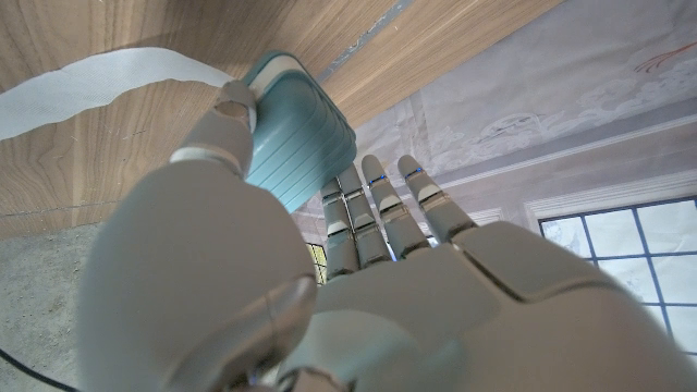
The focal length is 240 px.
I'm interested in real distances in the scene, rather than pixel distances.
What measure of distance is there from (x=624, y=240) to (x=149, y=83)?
663 mm

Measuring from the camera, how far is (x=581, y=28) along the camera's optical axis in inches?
14.59

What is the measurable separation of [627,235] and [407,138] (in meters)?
0.385

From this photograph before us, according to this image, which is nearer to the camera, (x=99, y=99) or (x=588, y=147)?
(x=99, y=99)

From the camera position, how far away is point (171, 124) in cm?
35.8

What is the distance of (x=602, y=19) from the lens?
0.356 metres

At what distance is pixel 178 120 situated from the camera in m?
0.352

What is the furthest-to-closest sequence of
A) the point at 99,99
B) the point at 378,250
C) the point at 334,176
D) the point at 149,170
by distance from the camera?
the point at 149,170, the point at 99,99, the point at 334,176, the point at 378,250

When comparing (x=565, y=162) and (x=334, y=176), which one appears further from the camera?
(x=565, y=162)

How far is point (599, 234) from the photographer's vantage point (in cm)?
37.9

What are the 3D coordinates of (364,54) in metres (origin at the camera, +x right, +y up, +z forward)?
(0.030, 0.193, 0.346)

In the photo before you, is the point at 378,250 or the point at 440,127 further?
the point at 440,127

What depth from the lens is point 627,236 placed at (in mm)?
361

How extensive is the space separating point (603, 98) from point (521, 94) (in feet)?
0.342

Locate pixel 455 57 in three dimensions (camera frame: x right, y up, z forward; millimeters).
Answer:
(205, 243, 443)

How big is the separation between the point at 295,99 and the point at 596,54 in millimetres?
500

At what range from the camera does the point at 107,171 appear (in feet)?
1.422

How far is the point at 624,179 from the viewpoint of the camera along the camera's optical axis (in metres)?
0.357

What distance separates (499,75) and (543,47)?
0.218 feet

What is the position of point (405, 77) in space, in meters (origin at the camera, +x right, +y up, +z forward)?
(0.117, 0.215, 0.458)

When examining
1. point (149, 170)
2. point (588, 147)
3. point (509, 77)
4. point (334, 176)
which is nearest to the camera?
point (334, 176)

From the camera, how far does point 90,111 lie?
0.916 ft

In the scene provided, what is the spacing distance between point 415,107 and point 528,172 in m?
0.252
